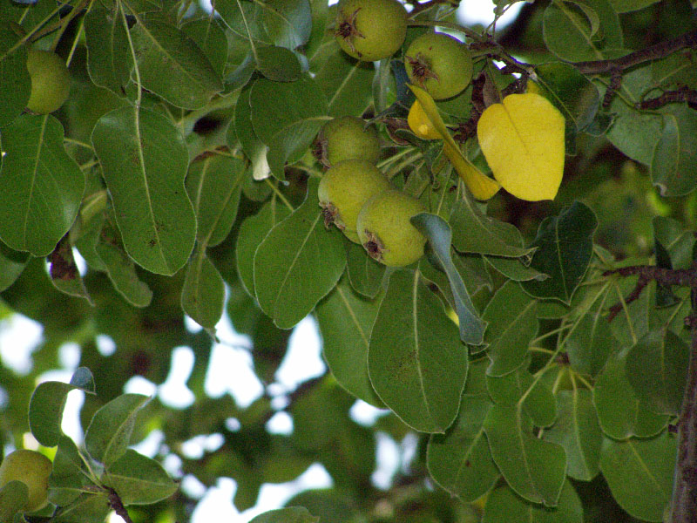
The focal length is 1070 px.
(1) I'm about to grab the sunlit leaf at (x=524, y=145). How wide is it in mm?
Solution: ~31 mm
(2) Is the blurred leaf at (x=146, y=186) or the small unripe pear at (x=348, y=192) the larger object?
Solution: The blurred leaf
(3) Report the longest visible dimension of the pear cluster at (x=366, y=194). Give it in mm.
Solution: ~64 mm
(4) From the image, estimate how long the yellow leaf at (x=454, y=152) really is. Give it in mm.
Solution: ~51 mm
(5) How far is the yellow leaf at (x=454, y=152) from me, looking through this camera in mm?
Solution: ~399 mm
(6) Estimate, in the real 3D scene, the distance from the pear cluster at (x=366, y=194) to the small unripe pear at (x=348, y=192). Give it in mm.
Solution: ~7 mm
